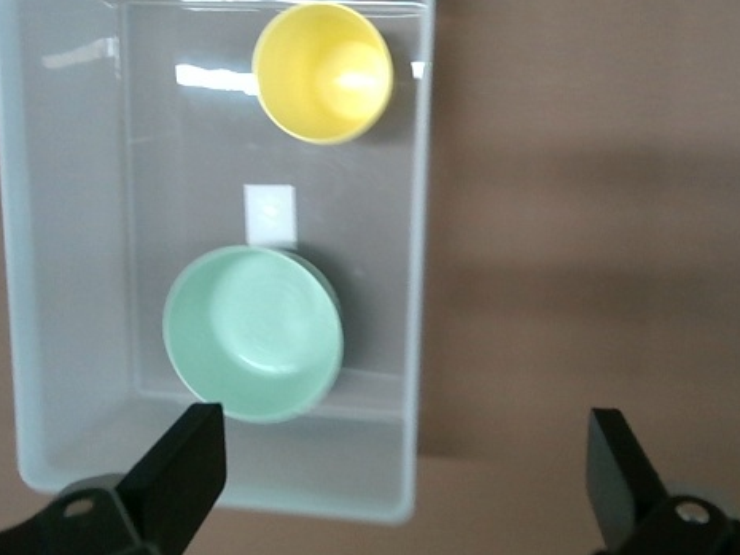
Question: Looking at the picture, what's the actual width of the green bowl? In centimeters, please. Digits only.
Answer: 11.7

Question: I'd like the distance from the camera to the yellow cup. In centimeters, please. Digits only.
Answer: 41.6

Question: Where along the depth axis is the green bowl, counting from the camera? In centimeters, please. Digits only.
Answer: 45.0

